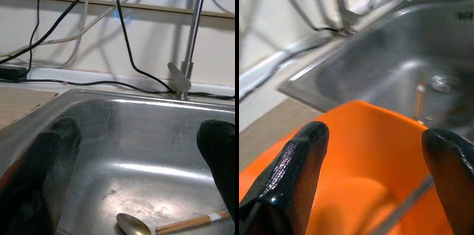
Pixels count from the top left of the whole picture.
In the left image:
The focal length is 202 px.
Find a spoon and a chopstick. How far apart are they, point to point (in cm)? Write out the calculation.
Spoon: pixel (132, 224), depth: about 33.4 cm
Chopstick: pixel (190, 221), depth: about 37.3 cm
Difference in the image plane: about 11.0 cm
Depth difference = 37.3 - 33.4 = 3.9 cm
Total distance = sqrt(difference in the image plane^2 + depth difference^2) = sqrt(11.0^2 + 3.9^2) = 11.7 cm
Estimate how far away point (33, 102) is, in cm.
35.8
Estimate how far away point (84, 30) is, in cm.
44.7
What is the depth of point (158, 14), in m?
0.50
